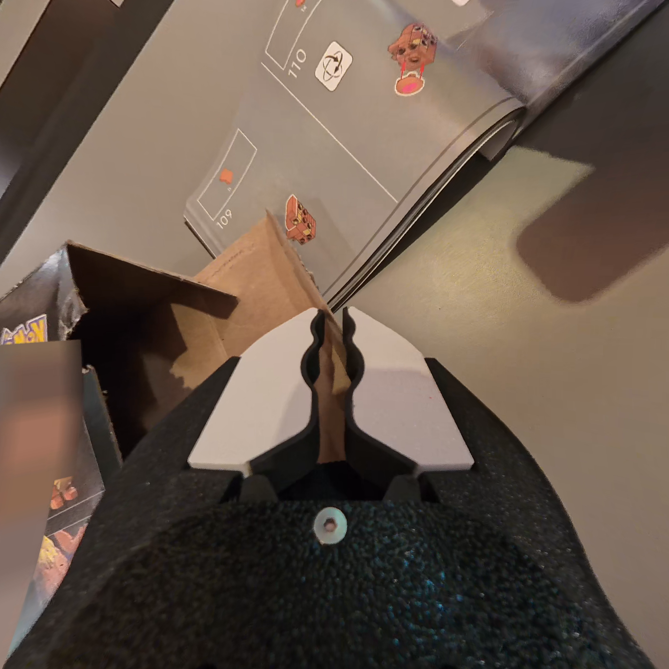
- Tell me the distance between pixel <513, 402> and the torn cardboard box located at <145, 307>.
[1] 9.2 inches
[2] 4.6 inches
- 1
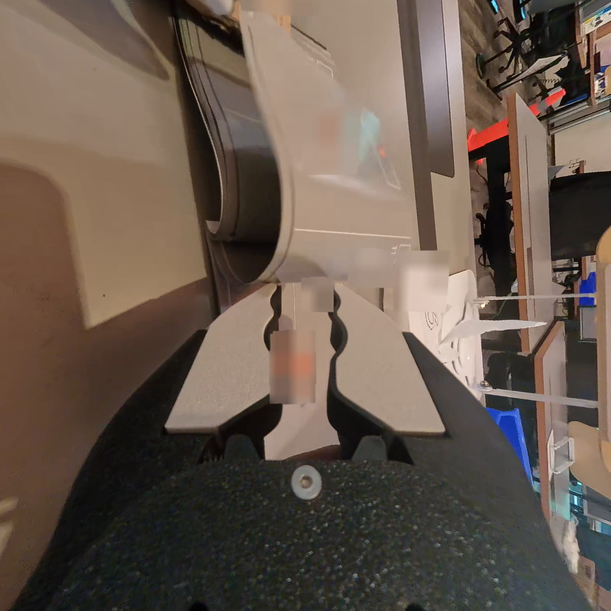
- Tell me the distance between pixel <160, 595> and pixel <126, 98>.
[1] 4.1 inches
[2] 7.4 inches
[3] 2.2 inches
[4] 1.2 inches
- 2
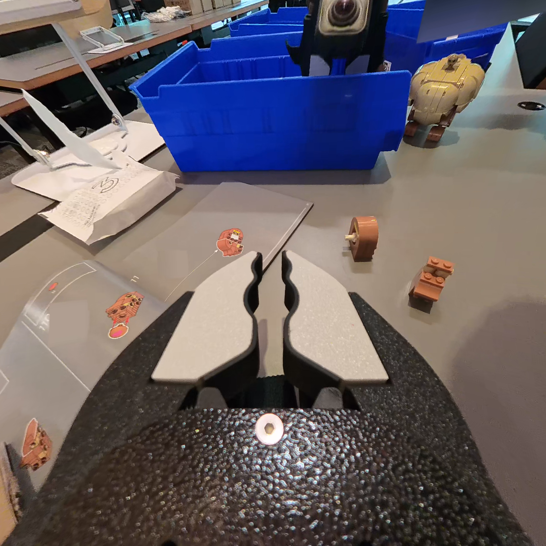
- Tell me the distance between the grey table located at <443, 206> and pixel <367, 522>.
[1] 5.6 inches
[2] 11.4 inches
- 2
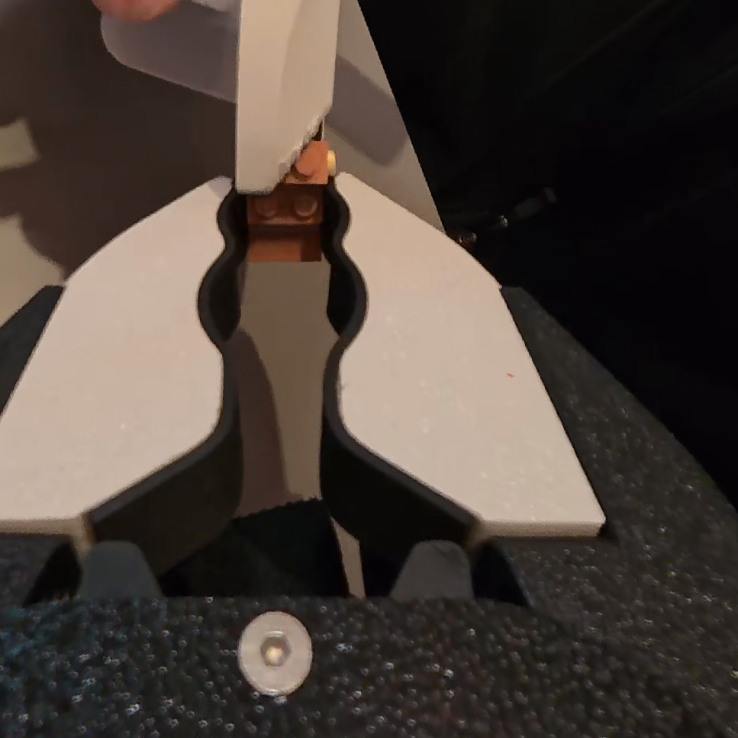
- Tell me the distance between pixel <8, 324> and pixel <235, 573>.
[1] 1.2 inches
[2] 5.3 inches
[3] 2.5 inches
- 2
